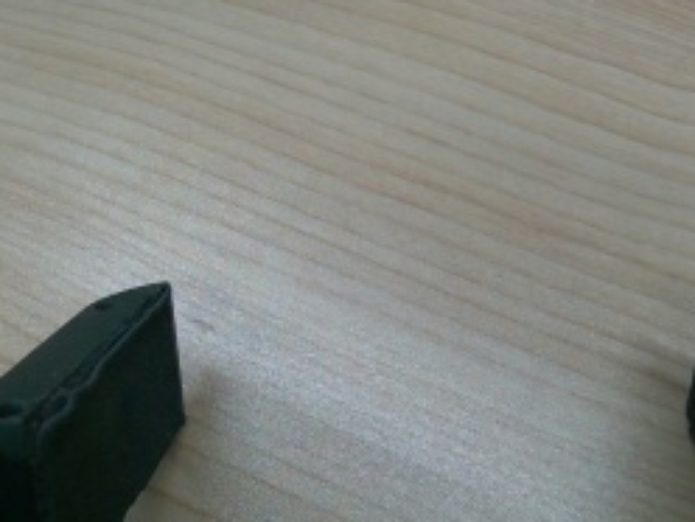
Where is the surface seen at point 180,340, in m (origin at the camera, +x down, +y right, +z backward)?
(0.014, -0.029, -0.107)

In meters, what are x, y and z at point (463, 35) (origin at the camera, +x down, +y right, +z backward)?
(-0.052, 0.027, -0.141)

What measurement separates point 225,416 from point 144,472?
0.080 ft

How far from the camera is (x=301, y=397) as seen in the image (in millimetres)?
102

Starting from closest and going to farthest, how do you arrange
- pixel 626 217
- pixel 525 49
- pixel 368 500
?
pixel 368 500 < pixel 626 217 < pixel 525 49

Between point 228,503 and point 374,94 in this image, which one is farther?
point 374,94

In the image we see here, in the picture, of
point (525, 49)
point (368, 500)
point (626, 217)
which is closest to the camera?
point (368, 500)

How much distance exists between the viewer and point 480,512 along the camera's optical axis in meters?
0.091

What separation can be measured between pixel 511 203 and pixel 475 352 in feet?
0.105

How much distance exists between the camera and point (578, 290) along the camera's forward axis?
0.354ft

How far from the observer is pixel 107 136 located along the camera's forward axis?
0.434 feet

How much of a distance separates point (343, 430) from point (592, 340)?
4.5 centimetres

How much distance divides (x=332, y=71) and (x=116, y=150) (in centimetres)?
4.9

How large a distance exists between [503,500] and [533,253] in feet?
0.147

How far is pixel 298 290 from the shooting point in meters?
0.111

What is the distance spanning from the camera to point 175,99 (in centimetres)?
13.6

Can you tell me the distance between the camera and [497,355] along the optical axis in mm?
103

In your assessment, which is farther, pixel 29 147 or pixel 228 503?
pixel 29 147

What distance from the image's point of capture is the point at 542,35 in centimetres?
14.0

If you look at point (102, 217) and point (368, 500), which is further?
point (102, 217)

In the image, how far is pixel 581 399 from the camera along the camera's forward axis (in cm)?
9.8

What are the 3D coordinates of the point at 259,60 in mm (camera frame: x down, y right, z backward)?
(-45, -20, -141)

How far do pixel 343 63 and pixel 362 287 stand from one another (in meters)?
0.057
